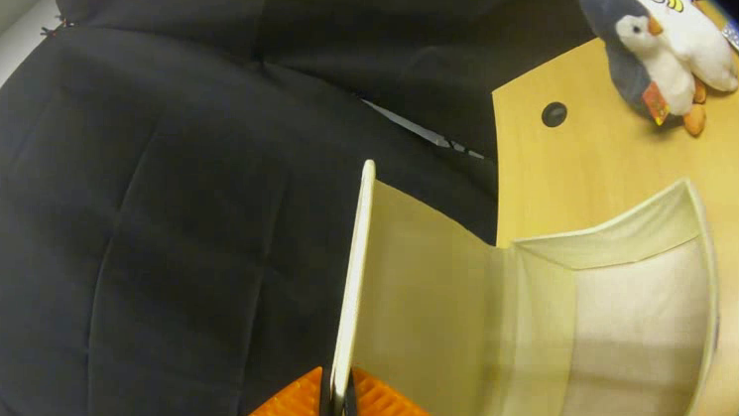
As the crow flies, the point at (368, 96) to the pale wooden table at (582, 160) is 64.0cm.
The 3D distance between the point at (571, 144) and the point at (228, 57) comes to 84.0cm.
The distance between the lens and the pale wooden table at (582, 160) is 43.1cm.
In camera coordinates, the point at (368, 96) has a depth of 90.2cm.
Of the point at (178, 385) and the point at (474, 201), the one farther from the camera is the point at (474, 201).
